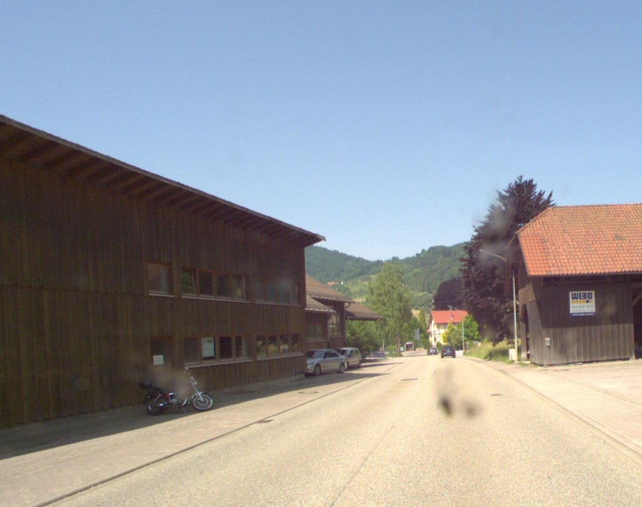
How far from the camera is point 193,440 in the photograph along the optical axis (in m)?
10.1

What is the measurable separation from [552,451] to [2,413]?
505 inches

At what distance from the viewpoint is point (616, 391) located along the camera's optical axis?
480 inches

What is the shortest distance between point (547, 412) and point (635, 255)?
17595mm

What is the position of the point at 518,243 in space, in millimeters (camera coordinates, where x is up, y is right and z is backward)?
(736, 11601, -29409)

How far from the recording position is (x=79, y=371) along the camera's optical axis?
1599 cm

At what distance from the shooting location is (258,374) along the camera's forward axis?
23309 millimetres

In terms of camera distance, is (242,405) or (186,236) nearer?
(242,405)

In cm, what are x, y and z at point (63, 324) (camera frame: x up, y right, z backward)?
(-199, -637, -1583)

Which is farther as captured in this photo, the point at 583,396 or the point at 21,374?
the point at 21,374

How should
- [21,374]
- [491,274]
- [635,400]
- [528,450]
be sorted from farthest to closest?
1. [491,274]
2. [21,374]
3. [635,400]
4. [528,450]

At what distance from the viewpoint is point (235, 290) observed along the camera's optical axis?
2373 centimetres

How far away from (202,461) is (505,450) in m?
4.46

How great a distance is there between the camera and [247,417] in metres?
12.9

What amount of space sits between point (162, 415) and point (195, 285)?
29.2ft

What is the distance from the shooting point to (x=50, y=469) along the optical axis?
322 inches

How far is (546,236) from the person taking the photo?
2634cm

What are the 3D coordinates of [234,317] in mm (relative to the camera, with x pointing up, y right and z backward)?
(-2596, -3149, -22332)

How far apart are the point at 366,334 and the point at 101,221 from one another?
175ft

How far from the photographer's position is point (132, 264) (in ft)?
59.7

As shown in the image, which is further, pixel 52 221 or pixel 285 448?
pixel 52 221

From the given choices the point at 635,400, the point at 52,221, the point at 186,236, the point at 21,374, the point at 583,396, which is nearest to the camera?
the point at 635,400

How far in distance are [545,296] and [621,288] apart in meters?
3.97
